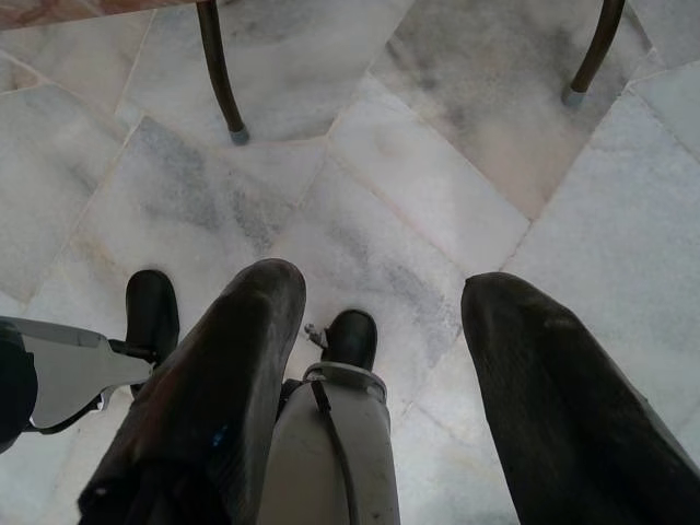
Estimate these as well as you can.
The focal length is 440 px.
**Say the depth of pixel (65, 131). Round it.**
about 66 cm

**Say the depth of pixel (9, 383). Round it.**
about 32 cm

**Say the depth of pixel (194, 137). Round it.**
about 65 cm

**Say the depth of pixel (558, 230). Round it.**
about 62 cm

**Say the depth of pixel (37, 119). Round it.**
about 66 cm

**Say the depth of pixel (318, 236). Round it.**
about 64 cm

